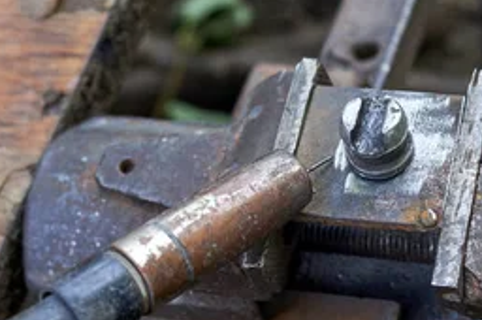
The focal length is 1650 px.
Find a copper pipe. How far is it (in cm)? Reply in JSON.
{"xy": [215, 226], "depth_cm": 59.1}
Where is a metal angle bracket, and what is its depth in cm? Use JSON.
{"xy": [462, 187], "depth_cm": 62.2}
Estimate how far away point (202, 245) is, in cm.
58.6
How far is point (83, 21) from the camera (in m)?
0.771
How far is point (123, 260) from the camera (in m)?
0.567
